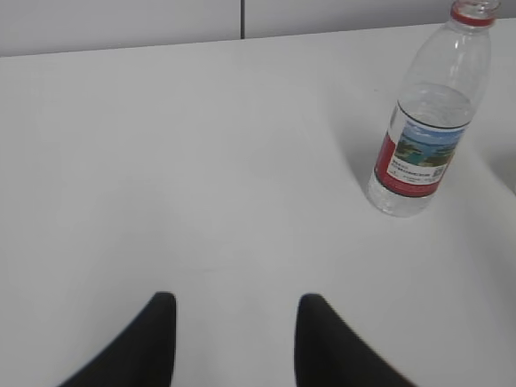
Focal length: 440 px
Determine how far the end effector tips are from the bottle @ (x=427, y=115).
11.9 inches
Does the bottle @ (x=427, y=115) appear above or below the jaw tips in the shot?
above
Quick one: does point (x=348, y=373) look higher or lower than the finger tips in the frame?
lower
